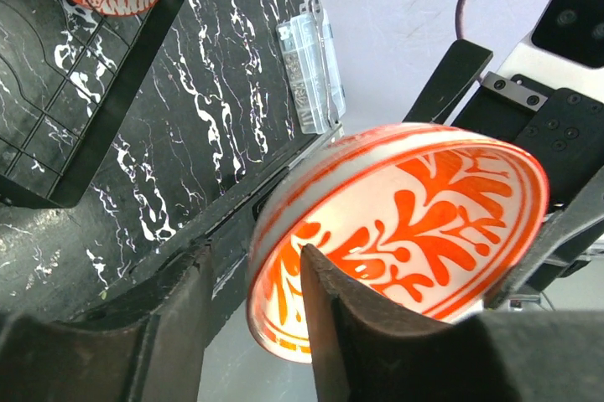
Q1. Where would you grab the small red-patterned bowl at <417, 198>, its right or left side, to pull it out toward the nearest side edge of the image?
a. right
b. left
A1. a

Q2. Suppose I mirror this picture across its vertical axis. Would the dish rack at <31, 66> then appear on the right or left?
a. left
b. right
A2. b

Q3. If this photo were cropped to just its left half, would most of the dish rack at <31, 66> survive the crop?
a. yes
b. no
A3. a

